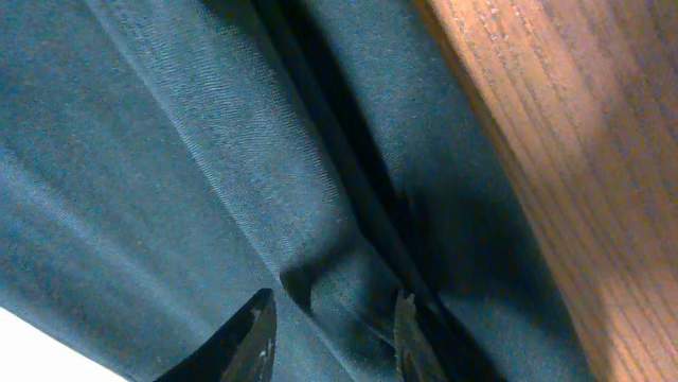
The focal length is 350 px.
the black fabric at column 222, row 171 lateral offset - 3.1 centimeters to the left
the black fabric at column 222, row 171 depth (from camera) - 9.4 centimeters
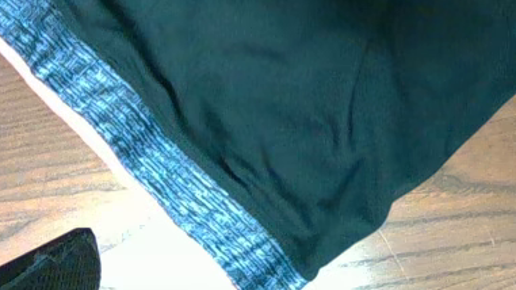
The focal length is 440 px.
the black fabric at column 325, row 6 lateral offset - 0.6 centimeters to the right
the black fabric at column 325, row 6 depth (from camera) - 27.6 centimeters
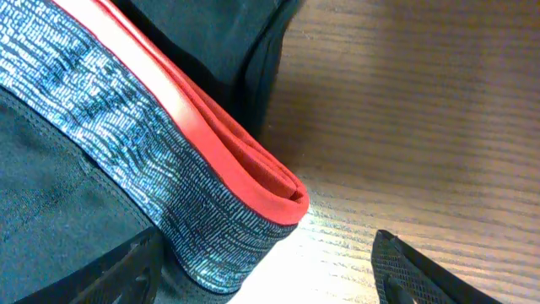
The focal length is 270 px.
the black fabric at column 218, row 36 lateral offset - 2.0 centimeters to the left
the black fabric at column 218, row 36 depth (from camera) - 11.2 centimeters
